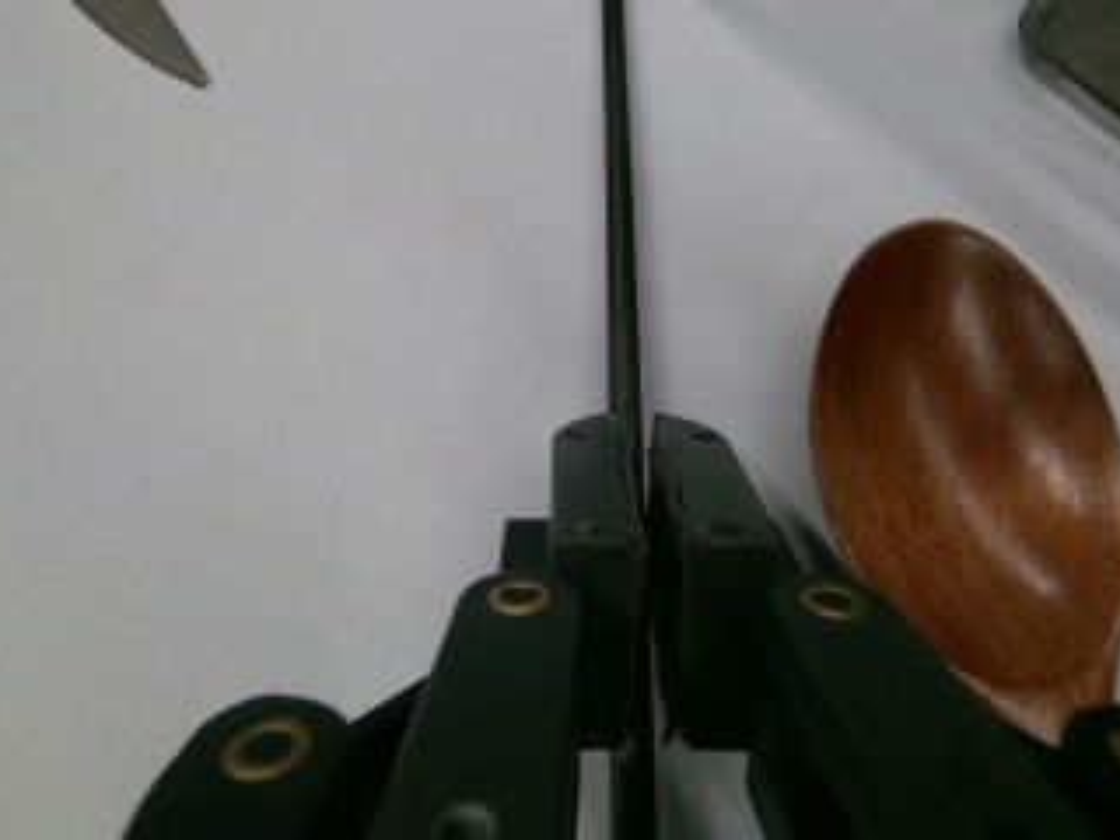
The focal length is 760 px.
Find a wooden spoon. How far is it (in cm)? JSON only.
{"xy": [971, 463], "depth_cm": 10.0}
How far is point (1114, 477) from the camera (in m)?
0.10
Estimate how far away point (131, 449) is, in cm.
13.0
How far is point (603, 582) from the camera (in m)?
0.07
